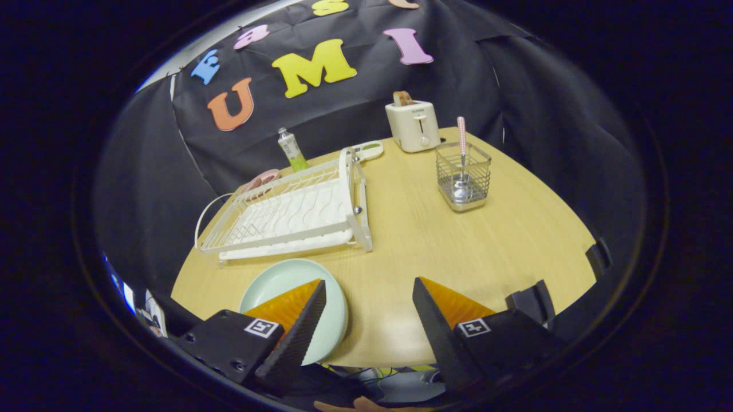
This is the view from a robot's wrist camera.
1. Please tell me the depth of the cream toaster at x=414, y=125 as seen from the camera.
456 mm
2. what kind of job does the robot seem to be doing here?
handling dishes, maybe racking a plate
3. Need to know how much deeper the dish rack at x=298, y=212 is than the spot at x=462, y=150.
142 mm
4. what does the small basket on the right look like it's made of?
metal wire mesh
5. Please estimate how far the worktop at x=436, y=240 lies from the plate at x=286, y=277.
250 mm
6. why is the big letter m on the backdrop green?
it's not green, the big m is yellow.
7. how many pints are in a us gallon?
8 pints
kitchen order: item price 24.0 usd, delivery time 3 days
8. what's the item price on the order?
24.0 usd
